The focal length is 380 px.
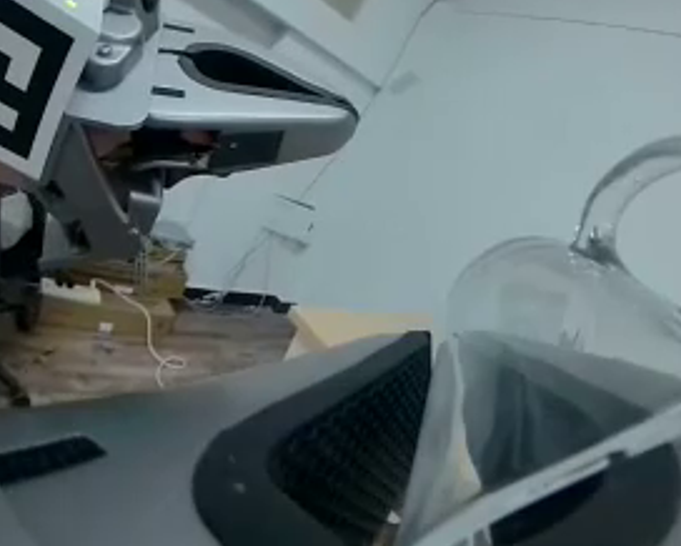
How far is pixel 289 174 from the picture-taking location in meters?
1.937

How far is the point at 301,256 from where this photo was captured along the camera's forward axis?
2257 mm

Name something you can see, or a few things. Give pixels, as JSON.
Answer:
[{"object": "glass cup", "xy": [634, 271]}]

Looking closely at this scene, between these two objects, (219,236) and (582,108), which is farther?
(219,236)

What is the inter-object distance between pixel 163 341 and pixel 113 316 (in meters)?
0.223

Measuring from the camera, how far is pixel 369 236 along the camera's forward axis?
1950 mm

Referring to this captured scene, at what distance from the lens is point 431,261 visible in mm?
1666

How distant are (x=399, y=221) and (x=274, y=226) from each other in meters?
0.673

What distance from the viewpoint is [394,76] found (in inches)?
75.94

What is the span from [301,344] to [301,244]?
1509 mm

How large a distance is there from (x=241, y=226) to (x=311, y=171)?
46.1 cm

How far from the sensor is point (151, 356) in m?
1.513

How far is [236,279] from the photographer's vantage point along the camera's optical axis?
2.084 metres

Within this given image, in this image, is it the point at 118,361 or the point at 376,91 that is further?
the point at 376,91

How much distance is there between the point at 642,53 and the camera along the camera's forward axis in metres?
0.978

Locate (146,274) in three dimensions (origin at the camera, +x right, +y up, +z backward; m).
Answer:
(-0.799, -0.033, -1.585)

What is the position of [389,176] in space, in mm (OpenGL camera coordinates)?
(241, 487, -1889)

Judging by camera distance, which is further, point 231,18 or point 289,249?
point 289,249
